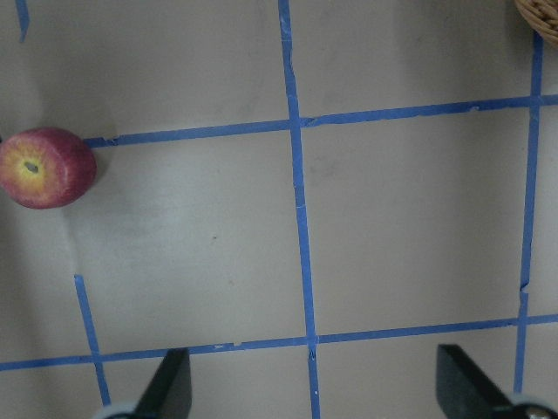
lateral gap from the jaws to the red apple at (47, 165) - 0.21 m left.
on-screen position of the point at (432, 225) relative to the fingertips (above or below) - Above.
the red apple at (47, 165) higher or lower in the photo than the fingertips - Higher.
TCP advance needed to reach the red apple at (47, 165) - 0.19 m.
